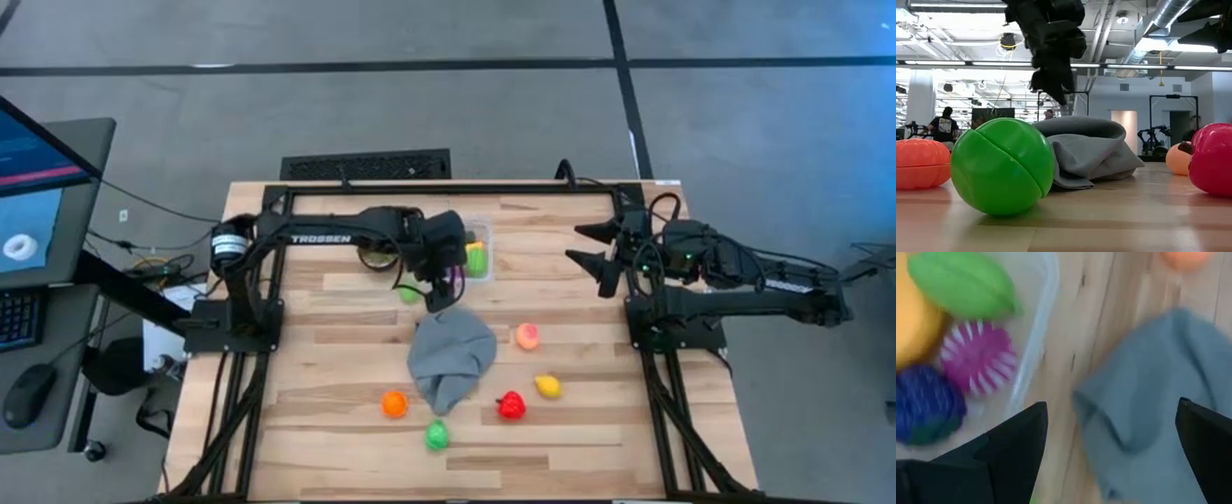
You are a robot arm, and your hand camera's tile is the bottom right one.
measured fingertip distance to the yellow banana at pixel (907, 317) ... 158 millimeters.
